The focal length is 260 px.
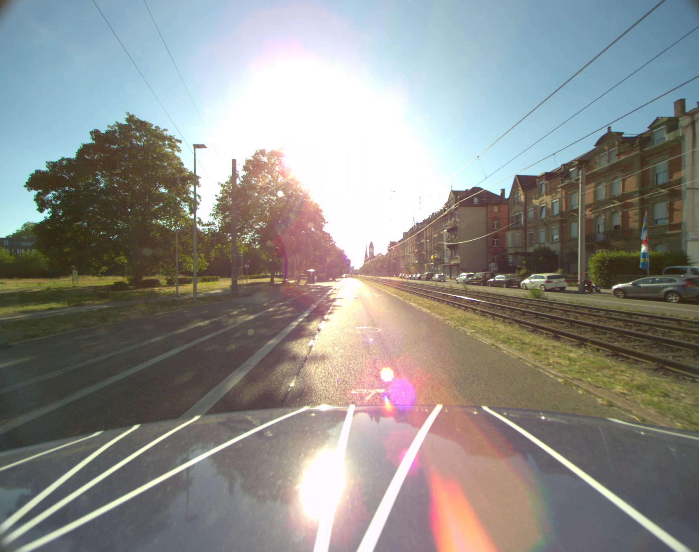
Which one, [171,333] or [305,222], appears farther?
[305,222]

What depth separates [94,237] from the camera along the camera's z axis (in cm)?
2230

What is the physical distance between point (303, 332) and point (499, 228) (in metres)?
54.7

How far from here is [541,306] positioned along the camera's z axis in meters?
11.8

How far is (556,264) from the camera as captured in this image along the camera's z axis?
111ft

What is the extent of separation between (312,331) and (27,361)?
5.77m

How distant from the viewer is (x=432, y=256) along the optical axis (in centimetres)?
6527

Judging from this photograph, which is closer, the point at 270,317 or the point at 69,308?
the point at 270,317

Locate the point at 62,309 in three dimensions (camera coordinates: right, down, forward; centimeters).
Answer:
(-1242, 146, 1135)

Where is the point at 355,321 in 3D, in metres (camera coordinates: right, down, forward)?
(0.23, 1.55, 8.76)

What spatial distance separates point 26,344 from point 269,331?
5.49 m

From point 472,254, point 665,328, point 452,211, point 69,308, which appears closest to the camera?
point 665,328

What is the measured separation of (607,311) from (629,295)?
9.08m

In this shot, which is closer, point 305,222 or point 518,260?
point 305,222

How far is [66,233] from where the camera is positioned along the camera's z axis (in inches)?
876

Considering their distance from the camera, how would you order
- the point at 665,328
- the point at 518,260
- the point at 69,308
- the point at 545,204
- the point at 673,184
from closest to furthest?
the point at 665,328
the point at 69,308
the point at 673,184
the point at 545,204
the point at 518,260

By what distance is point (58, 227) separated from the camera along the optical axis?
22354 mm

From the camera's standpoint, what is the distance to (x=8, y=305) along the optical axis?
12623 millimetres

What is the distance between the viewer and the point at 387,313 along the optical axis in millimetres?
10077

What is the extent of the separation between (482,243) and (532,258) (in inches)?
740

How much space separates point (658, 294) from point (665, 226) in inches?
579

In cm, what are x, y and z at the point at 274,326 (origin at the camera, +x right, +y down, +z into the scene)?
(-245, 168, 856)

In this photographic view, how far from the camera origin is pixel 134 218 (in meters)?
21.8
